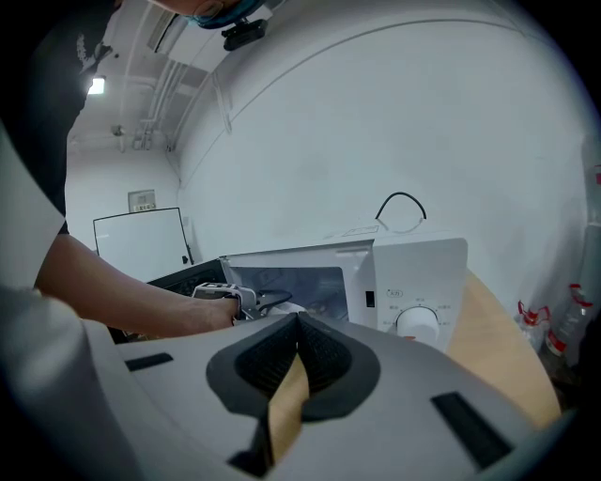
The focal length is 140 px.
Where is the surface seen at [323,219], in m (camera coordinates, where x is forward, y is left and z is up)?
(0.743, -0.122, 0.117)

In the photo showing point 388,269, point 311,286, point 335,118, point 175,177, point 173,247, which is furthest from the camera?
point 175,177

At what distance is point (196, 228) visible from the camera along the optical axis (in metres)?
1.71

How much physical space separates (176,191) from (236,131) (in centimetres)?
178.9

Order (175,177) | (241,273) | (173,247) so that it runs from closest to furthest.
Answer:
(241,273) < (173,247) < (175,177)

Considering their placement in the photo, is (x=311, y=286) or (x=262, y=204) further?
(x=262, y=204)

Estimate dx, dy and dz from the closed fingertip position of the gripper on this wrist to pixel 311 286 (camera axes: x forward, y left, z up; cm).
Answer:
(38.5, -4.5, -10.7)

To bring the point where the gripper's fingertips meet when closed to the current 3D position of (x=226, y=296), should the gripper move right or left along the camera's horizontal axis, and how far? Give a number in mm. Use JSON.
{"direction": "left", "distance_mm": 114}

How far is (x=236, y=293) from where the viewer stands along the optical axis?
21.1 cm

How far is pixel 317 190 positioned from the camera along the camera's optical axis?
0.72 m

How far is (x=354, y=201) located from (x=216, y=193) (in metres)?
1.28

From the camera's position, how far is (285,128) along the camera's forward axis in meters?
0.72

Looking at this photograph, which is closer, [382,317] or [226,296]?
[382,317]

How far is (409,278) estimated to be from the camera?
0.314ft

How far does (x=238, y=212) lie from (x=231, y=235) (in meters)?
0.26

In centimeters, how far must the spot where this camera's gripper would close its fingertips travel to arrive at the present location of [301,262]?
8.8

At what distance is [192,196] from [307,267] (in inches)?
84.16

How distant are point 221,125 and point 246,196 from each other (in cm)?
84.5

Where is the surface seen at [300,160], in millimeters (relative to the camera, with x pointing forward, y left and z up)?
(726, -2, 452)

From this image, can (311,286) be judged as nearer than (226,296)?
No

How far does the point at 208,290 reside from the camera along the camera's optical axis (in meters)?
0.20

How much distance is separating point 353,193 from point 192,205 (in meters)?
2.07

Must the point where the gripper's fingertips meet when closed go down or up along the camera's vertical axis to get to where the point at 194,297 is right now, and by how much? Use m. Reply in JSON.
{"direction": "down", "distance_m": 0.038}

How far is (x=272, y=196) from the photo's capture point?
0.89 m

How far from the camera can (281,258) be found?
21.1 cm

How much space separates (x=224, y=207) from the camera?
1208mm

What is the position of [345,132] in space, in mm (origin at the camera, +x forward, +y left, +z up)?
(572, -215, 524)
